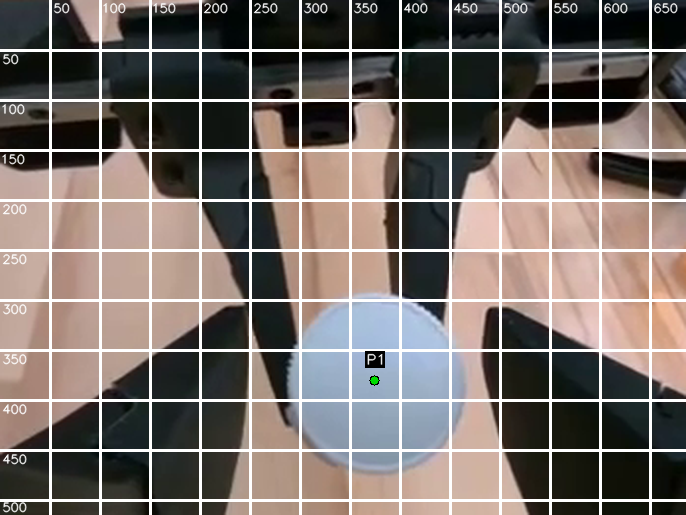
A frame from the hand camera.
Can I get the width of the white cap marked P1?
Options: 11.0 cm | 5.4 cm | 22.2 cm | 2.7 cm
2.7 cm
